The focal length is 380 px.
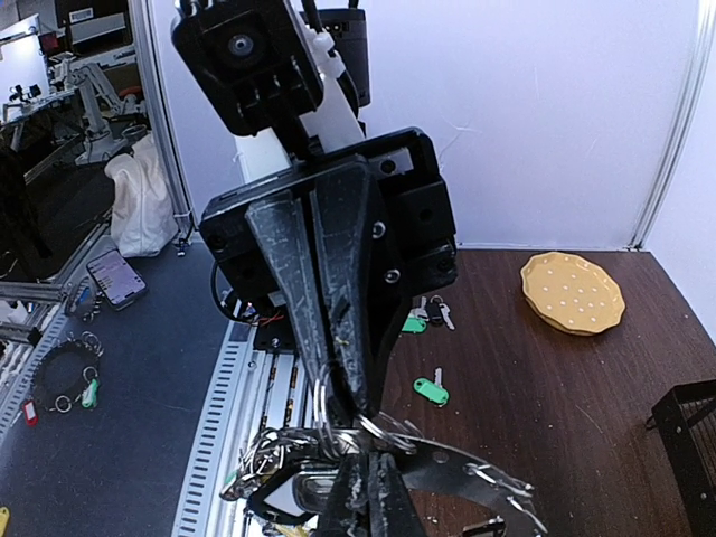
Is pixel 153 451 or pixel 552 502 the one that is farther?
pixel 153 451

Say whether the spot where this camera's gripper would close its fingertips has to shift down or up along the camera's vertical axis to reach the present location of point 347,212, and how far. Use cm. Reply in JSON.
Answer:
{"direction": "up", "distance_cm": 7.1}

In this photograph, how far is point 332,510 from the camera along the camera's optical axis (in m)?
0.065

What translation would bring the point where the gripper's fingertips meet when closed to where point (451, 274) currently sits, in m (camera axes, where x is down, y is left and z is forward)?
(-0.051, -0.037, 0.071)

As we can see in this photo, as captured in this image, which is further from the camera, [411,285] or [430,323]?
[430,323]

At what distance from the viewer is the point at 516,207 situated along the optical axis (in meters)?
0.716

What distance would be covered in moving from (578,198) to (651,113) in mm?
246

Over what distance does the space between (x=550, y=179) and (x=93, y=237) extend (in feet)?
3.309

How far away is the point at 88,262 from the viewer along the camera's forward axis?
663 millimetres

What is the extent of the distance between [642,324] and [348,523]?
2.247ft

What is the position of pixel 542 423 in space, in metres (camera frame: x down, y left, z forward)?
(0.201, -0.228, 0.418)

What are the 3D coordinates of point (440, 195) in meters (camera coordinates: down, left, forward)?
(-0.028, -0.031, 0.148)

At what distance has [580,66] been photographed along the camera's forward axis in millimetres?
532

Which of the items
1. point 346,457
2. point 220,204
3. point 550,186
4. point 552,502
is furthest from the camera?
point 550,186

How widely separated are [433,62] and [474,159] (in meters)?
0.195

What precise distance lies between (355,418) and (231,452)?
38.5 centimetres

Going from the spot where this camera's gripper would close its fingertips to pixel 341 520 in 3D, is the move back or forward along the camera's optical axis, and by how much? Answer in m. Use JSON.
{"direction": "back", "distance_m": 0.031}

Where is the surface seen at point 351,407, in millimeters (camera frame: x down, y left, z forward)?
(36, 3, 91)

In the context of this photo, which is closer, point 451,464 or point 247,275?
point 451,464

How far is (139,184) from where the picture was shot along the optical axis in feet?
2.023

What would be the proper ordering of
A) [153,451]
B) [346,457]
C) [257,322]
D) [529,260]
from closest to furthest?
[346,457]
[153,451]
[257,322]
[529,260]

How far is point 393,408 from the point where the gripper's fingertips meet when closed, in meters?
0.378

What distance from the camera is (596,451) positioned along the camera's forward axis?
1.239 ft

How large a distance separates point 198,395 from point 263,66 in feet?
1.511

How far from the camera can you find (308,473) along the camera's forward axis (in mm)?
93

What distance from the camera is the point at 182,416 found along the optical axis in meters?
0.425

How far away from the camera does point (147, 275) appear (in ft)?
2.073
